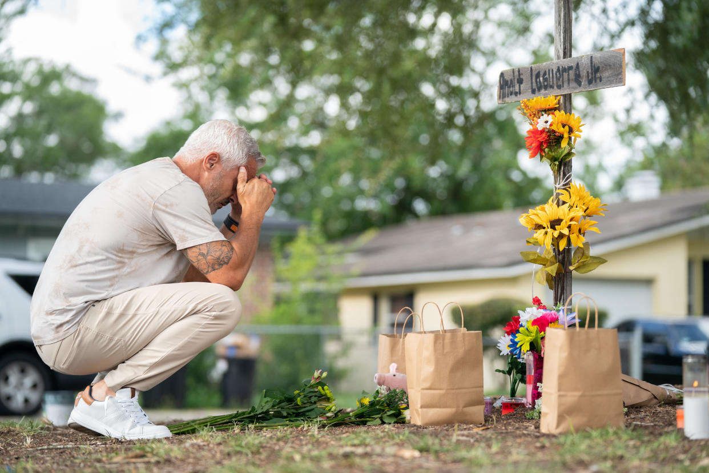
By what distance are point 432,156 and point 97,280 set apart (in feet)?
27.1

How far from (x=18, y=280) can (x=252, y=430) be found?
264 inches

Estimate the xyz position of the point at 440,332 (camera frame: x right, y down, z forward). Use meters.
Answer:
(0.45, 0.49, 3.80)

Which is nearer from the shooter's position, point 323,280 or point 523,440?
point 523,440

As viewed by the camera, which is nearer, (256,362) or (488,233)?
(256,362)

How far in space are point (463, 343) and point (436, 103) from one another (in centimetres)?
760

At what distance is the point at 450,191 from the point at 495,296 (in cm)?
1703

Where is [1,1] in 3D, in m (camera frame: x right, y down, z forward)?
(-3.56, -2.37, 7.44)

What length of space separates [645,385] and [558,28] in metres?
2.25

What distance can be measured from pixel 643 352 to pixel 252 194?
10759mm

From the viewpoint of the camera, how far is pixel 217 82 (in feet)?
56.7

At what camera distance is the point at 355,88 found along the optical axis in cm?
1081

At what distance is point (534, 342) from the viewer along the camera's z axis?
4.17 meters

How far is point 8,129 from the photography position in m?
31.3

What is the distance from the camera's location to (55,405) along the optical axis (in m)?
5.77

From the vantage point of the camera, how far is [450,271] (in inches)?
660

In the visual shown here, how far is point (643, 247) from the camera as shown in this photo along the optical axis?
659 inches

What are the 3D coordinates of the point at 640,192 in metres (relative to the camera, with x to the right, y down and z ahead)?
(9.02, -1.38, 23.22)

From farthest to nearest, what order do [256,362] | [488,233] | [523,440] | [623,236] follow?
[488,233]
[623,236]
[256,362]
[523,440]

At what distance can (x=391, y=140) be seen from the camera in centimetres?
1121

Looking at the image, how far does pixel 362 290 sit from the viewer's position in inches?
811

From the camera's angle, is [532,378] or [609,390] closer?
[609,390]

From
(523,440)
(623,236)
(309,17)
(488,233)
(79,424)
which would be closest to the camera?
(523,440)
